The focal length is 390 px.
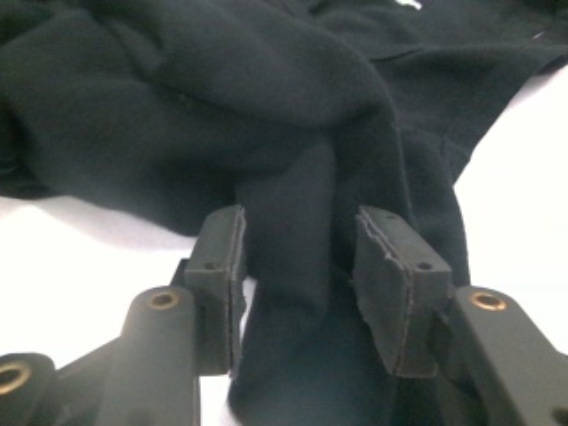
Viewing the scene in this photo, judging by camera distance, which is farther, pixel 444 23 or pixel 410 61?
pixel 444 23

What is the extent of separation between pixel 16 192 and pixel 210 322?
0.13 m

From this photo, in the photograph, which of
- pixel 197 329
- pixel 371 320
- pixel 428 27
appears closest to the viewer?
pixel 197 329

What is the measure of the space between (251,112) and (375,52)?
13.6 centimetres

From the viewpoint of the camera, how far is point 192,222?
13.9 cm

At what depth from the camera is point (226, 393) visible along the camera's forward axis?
0.339 ft

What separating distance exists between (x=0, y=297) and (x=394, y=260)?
13.7 centimetres

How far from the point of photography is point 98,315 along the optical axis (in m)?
0.13

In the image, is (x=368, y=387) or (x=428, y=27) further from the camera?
(x=428, y=27)

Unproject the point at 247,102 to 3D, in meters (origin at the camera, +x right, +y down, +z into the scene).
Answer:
(-0.011, -0.032, 0.110)

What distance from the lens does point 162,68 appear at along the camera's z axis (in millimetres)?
118

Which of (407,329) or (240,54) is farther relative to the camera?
(240,54)

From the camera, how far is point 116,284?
0.14 metres

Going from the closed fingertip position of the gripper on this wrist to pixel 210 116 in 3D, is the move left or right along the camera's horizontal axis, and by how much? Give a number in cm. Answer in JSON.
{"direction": "left", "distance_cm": 2.7}

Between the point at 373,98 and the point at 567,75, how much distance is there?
0.588 ft

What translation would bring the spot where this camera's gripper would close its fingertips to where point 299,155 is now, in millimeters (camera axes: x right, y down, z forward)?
(1, -26, 7)

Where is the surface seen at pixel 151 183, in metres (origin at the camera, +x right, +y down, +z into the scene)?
(-0.047, -0.010, 0.135)

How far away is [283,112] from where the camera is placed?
0.11 m

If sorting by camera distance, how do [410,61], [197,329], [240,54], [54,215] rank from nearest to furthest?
[197,329]
[240,54]
[54,215]
[410,61]

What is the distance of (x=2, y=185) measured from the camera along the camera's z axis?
15.6 cm

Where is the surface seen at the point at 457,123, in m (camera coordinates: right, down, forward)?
(0.083, -0.043, 0.190)

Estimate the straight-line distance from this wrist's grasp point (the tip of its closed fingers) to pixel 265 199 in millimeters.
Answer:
17

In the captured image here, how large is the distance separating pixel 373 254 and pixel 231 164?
5.6 cm

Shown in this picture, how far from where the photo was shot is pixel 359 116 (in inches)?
4.57

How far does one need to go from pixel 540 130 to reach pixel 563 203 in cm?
4.5

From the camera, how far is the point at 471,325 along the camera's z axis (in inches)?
2.51

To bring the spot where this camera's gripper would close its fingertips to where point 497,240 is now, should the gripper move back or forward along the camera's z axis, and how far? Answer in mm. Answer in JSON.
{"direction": "forward", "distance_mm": 46}
